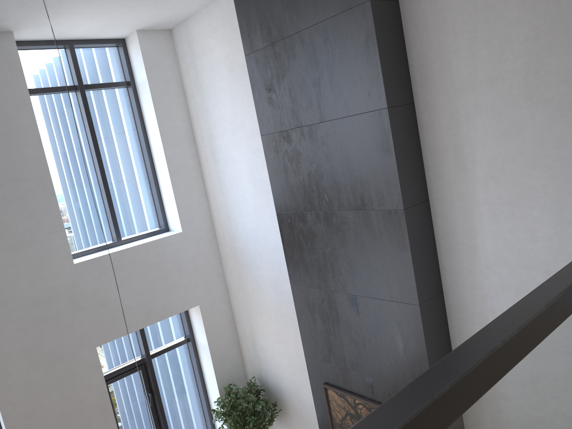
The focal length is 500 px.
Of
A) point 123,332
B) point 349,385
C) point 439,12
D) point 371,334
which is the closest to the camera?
point 439,12

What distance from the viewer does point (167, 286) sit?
19.4 feet

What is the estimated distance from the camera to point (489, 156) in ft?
10.9

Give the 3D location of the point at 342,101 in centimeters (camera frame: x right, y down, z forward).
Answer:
(43, -86, 377)

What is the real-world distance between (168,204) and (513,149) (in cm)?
416

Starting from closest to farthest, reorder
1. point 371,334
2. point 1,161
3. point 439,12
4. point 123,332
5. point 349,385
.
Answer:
point 439,12, point 371,334, point 349,385, point 1,161, point 123,332

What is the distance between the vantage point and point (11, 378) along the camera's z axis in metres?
4.86

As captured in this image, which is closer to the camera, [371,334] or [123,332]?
[371,334]

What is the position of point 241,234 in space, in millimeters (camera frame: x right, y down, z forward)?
(-535, 236, 5893)

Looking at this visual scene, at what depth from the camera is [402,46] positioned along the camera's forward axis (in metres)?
3.58

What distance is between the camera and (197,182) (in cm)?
618

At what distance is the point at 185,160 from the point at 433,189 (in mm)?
3351

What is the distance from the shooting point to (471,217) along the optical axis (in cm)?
354

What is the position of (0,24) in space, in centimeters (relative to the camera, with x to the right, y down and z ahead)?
(-267, -178, 464)

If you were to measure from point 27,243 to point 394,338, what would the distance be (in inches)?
144

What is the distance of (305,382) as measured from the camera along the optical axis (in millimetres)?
5625

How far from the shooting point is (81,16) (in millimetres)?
4851

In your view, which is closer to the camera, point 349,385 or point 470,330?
point 470,330

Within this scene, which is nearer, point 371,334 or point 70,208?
point 371,334

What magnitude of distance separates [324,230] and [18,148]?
124 inches

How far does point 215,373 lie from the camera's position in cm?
633

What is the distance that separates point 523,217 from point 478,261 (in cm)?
48

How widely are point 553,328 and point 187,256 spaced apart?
218 inches
